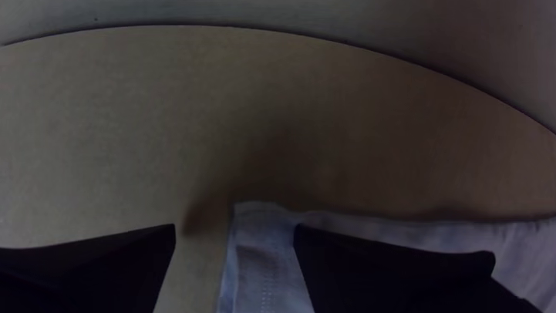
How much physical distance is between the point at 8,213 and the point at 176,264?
0.126 meters

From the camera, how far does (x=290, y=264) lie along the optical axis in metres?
0.117

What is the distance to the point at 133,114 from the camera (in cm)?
12.8

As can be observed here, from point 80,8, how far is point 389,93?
0.750 ft

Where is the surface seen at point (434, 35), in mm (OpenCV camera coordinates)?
(115, -85, 152)

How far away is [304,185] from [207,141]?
0.170ft

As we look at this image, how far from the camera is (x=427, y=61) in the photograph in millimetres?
178

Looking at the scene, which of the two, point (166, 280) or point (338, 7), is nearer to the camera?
point (166, 280)

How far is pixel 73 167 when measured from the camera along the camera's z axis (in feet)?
0.380

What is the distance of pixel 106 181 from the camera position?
0.382ft

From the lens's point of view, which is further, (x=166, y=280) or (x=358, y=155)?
(x=358, y=155)

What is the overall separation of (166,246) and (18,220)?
0.115 metres

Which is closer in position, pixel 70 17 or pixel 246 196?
pixel 246 196

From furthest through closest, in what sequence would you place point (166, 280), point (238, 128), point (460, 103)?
point (460, 103)
point (238, 128)
point (166, 280)

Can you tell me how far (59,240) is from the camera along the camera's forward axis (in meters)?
0.104

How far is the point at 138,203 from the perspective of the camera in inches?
4.55

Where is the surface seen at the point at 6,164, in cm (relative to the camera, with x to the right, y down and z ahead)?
(-18.1, 0.4, 10.9)

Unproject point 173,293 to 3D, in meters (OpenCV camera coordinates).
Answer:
(-0.047, 0.065, 0.106)

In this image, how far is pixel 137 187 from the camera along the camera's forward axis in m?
0.118

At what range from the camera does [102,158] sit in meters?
0.119

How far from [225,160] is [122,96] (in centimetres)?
7.2

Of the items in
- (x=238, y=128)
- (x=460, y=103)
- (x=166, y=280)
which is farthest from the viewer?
(x=460, y=103)

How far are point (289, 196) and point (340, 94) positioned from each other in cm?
6.3
